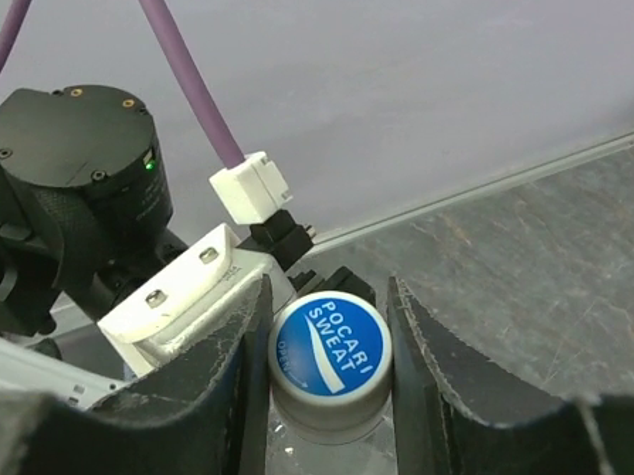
Depth reading at the point at (160,71) in cm?
=> 59.8 centimetres.
Tell me the distance between the camera and the point at (95,360). (Unit: cm)
=> 72.6 centimetres.
Based on this photo, what's the distance between the point at (160,71) and the point at (434,230) in cm?
=> 40.2 centimetres.
From where this photo was taken, how far away is the point at (560,311) in cm?
=> 63.8 centimetres.
i need the depth for the point at (434,230)
(Unit: cm)
=> 75.2 centimetres.
Estimate the distance from the camera to the point at (3,88). (Unit: cm)
=> 56.7 centimetres.
Are the camera and the point at (214,9) separated by more than 39 centimetres? Reply YES or NO.
=> YES.
How much distance separates the camera from the point at (624,295) in cm?
=> 63.4 centimetres.
